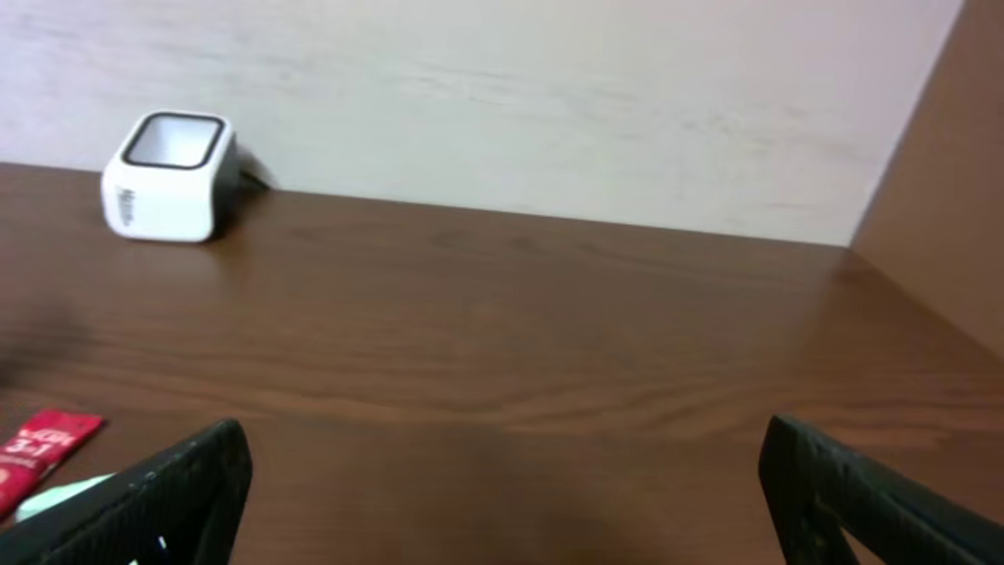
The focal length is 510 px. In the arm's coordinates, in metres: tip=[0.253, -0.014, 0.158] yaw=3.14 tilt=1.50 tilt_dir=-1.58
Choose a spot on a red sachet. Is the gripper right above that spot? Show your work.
Red sachet: at (57, 430)
Spot straight below the gripper: below the image
Error right in the image ≈ -0.222 m
Error up in the image ≈ 0.131 m
Image right, in the arm's axes = (cos(yaw), sin(yaw)) = (cos(3.14), sin(3.14)) = (-1.000, 0.002)
Image up, in the arm's axes = (-sin(yaw), cos(yaw)) = (-0.002, -1.000)
Move = error right × image right + error up × image up = -0.222 × (-1.000, 0.002) + 0.131 × (-0.002, -1.000) = (0.222, -0.131) m
New position = tip + move = (0.253, -0.014) + (0.222, -0.131) = (0.475, -0.145) m
Length of the move = √(0.222² + (-0.131)²) = 0.258 m
Lined up (within 0.02 m)? 0.258 ≥ 0.02, so no
